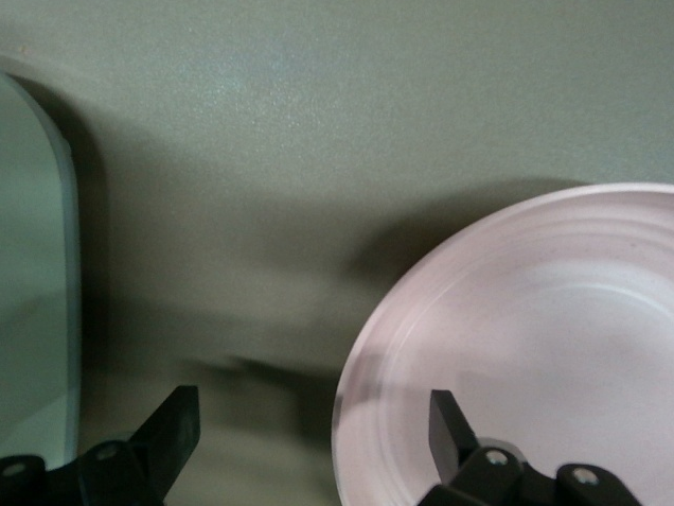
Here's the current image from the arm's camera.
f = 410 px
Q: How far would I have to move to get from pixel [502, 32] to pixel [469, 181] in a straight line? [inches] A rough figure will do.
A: 2
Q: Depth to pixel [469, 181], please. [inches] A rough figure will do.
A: 6
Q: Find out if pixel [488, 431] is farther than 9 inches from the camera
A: nope
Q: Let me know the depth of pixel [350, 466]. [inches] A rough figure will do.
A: 7
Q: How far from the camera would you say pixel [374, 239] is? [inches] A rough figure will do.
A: 7
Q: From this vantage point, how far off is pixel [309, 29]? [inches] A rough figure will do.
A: 6
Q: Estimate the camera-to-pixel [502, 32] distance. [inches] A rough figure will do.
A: 6
